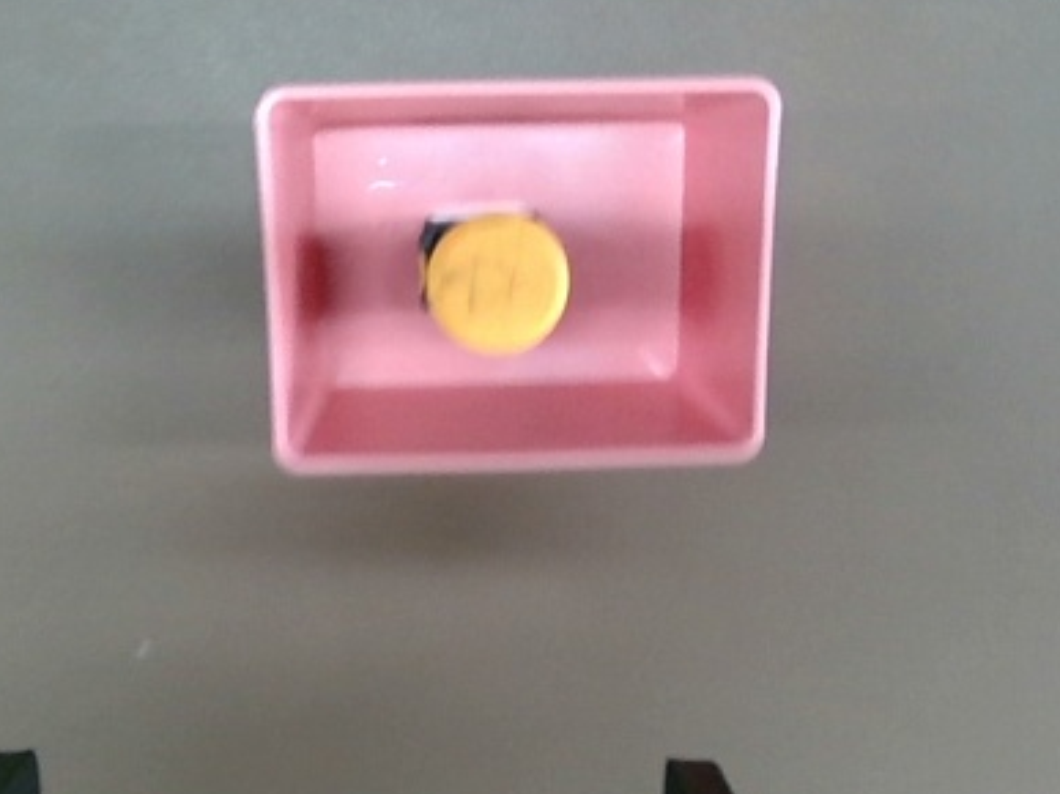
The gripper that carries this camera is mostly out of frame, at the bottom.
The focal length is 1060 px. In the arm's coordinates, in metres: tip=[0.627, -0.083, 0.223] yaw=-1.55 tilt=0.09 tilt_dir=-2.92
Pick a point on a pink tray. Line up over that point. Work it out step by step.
Pink tray: pixel (724, 258)
Going straight down, the gripper lands at: (383, 441)
Error right in the picture ≈ 0.108 m
Error up in the picture ≈ 0.067 m
Picture right, in the arm's axes = (cos(yaw), sin(yaw)) = (cos(-1.55), sin(-1.55)) = (0.021, -1.000)
Picture up, in the arm's axes = (-sin(yaw), cos(yaw)) = (1.000, 0.021)
Move = error right × picture right + error up × picture up = 0.108 × (0.021, -1.000) + 0.067 × (1.000, 0.021) = (0.069, -0.107) m
Target = tip + move = (0.627, -0.083) + (0.069, -0.107) = (0.696, -0.190) m
Length of the move = √(0.069² + (-0.107)²) = 0.127 m
Lined up already (within 0.02 m)? 0.127 ≥ 0.02, so no
